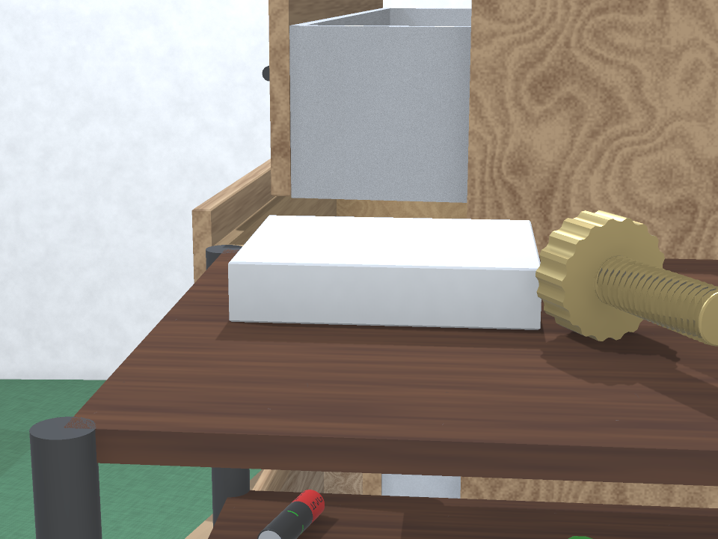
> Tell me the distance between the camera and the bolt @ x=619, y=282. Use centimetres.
45.1 centimeters
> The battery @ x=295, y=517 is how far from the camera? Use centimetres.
59.8 centimeters
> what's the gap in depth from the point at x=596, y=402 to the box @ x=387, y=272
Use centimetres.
8.2 centimeters
